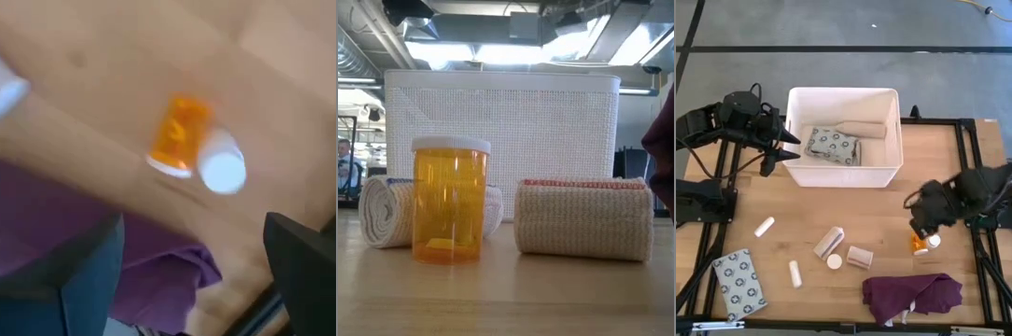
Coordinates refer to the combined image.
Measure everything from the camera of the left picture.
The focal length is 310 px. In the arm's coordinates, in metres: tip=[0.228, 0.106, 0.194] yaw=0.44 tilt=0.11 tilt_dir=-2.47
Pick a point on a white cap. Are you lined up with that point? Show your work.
White cap: pixel (223, 173)
Spot straight below the gripper: (202, 117)
Error right in the image ≈ 0.017 m
Error up in the image ≈ -0.031 m
Image right, in the arm's axes = (cos(yaw), sin(yaw)) = (cos(0.44), sin(0.44)) = (0.905, 0.426)
Image up, in the arm's axes = (-sin(yaw), cos(yaw)) = (-0.426, 0.905)
Move = error right × image right + error up × image up = 0.017 × (0.905, 0.426) + (-0.031) × (-0.426, 0.905) = (0.029, -0.021) m
Target = tip + move = (0.228, 0.106) + (0.029, -0.021) = (0.257, 0.085) m
Distance to move = √(0.029² + (-0.021)²) = 0.036 m
Lined up (within 0.02 m)? 0.036 ≥ 0.02, so no
